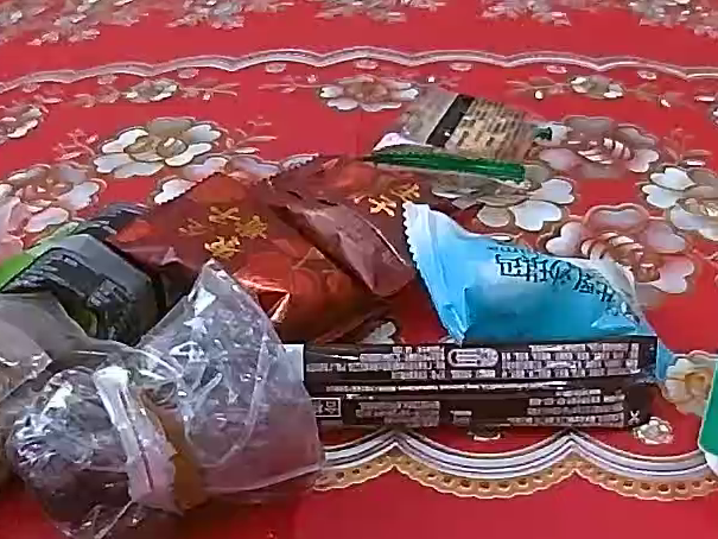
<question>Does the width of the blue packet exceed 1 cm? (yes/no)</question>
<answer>Yes.</answer>
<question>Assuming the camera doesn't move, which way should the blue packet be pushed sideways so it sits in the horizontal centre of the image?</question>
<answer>Left.</answer>
